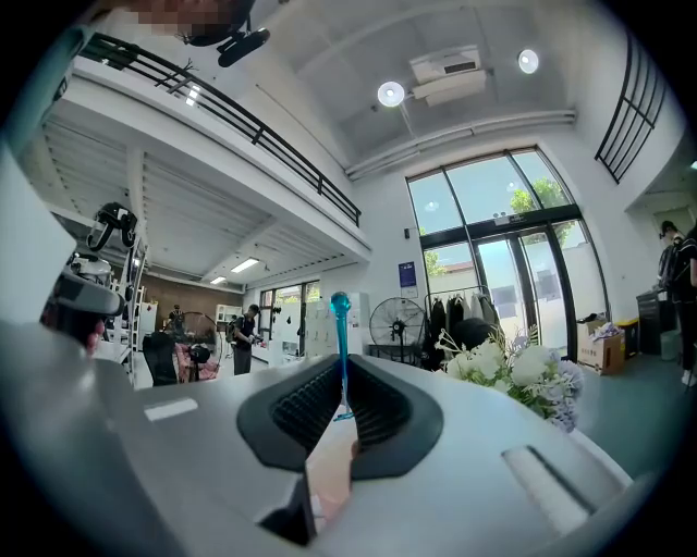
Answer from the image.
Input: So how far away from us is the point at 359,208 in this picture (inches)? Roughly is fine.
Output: 152 in or so.
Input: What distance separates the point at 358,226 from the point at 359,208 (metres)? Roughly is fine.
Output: ~0.54 m
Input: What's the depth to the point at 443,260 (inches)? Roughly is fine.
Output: It's 109 in away.
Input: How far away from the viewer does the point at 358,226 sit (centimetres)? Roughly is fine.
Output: 372 cm from the camera.
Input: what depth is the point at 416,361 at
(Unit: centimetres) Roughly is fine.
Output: It's about 222 cm away.
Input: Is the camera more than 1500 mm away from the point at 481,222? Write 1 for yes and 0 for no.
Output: 1
